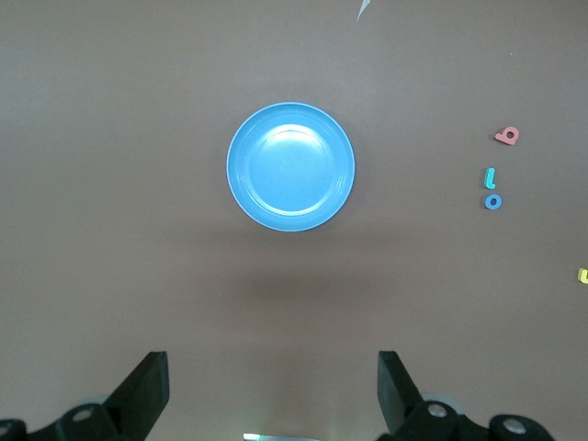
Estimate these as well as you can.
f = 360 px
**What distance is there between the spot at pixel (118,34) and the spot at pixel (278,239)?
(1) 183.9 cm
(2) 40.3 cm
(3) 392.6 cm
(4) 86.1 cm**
(2)

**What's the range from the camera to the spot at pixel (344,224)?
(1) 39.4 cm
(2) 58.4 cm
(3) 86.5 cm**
(2)

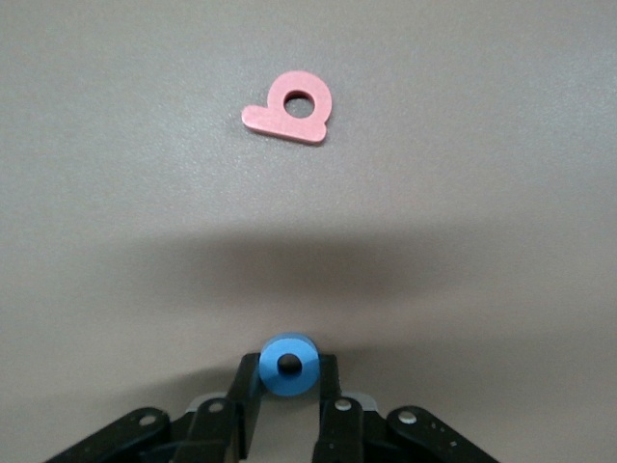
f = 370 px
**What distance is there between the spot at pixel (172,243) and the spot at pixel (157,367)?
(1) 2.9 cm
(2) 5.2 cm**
(2)

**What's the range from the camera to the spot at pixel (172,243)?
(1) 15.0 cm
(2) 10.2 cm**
(1)

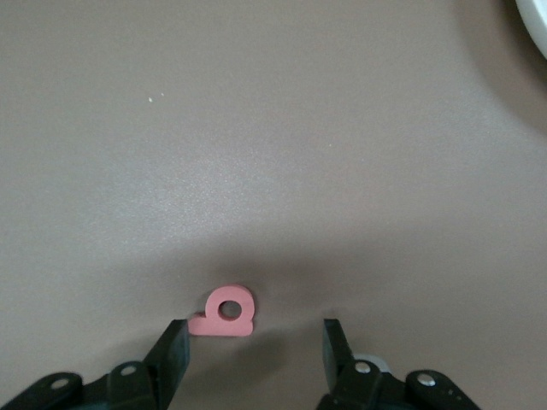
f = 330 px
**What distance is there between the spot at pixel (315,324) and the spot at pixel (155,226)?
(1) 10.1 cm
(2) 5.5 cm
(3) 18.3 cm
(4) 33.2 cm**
(1)

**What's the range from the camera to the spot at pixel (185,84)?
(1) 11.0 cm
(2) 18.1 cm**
(2)

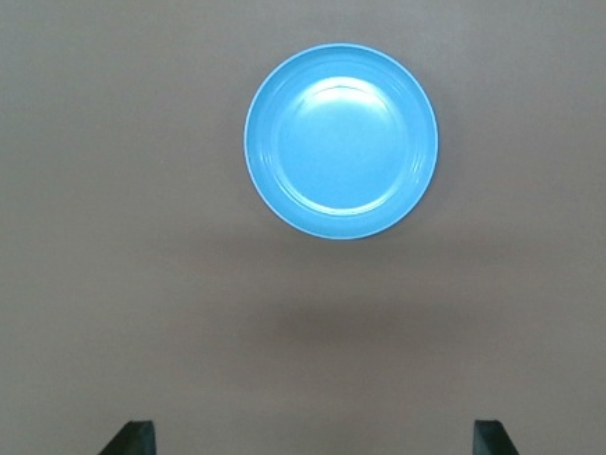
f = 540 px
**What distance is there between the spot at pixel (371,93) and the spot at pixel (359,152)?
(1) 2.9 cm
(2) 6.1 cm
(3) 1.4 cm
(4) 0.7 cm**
(2)

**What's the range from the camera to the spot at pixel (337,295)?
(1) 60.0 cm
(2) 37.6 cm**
(1)

